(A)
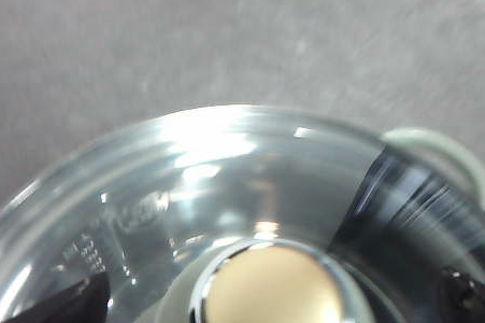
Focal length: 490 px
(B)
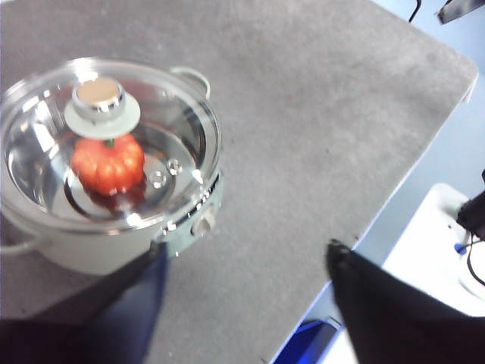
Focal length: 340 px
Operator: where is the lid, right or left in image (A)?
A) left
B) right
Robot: B) right
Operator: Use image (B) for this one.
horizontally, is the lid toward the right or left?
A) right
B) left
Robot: B) left
